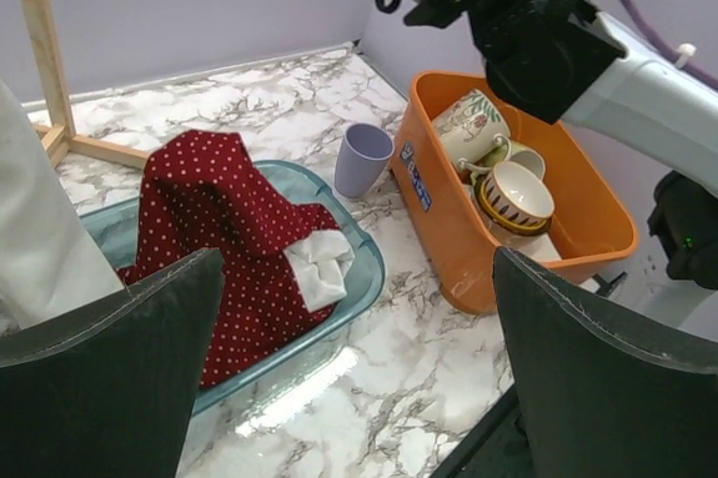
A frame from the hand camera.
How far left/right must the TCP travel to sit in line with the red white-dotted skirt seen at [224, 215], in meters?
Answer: 0.144 meters to the left.
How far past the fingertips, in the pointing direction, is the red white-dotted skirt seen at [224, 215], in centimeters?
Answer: 21.6 centimeters.
